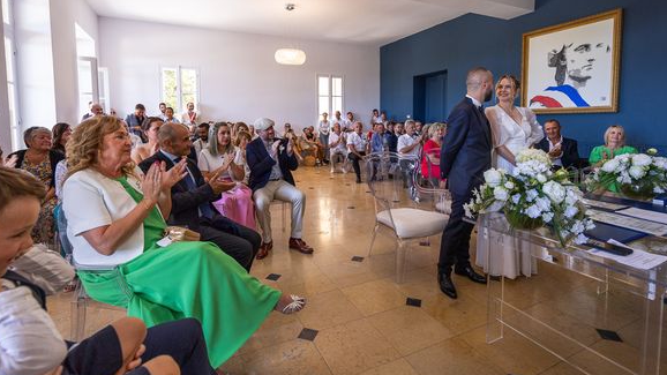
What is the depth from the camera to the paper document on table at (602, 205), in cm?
211.5
